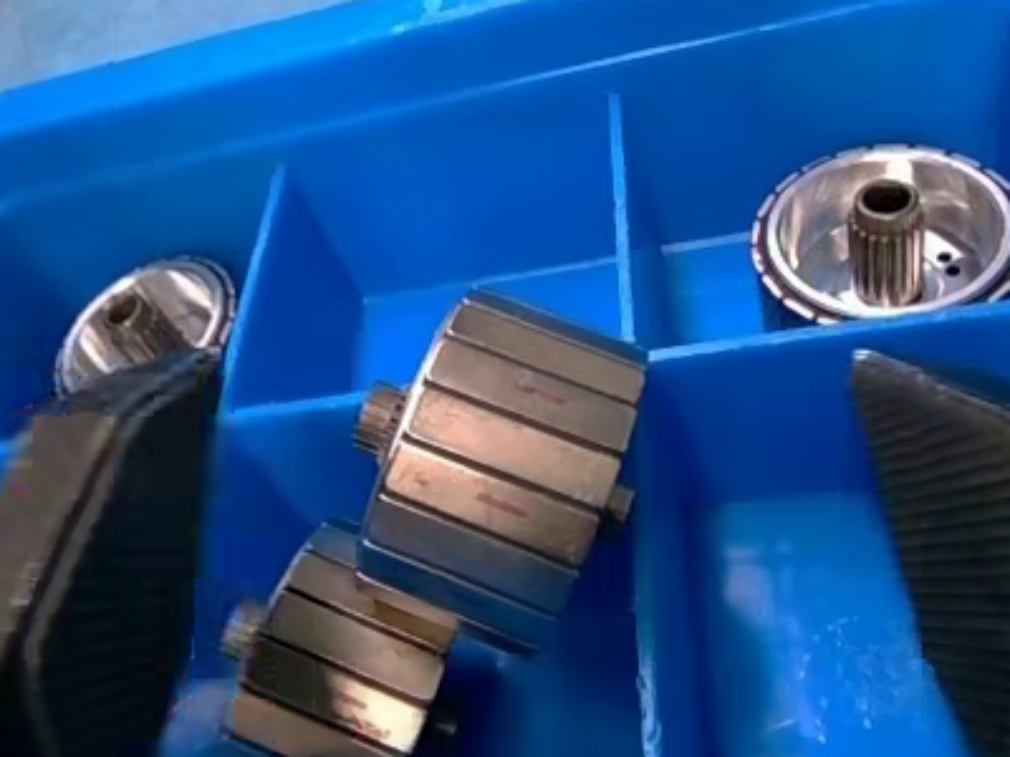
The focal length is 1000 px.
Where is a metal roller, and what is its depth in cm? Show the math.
Pixel: (501, 445)
Endpoints: (424, 599), (565, 323)
Size in pixels = √((565 - 424)² + (599 - 323)²) = 310 px
Physical size ≈ 3.5 cm
Depth = focal length · physical size / size in pixels = 1000 · 3.5 / 310 = 11.3 cm
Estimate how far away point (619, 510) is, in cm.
10.9
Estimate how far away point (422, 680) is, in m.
0.113
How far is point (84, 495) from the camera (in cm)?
7.0
